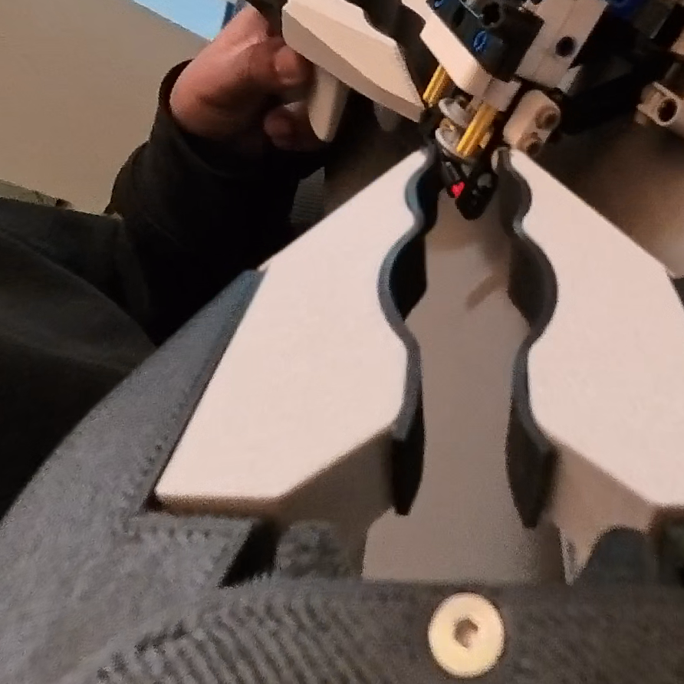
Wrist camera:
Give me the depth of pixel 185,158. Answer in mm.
Somewhere near 315 mm.
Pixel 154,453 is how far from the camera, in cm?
Close to 7.8 cm.
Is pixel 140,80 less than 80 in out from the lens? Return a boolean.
false
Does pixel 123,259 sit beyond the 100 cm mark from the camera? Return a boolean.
false
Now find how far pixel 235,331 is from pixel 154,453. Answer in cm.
approx 1.9 cm
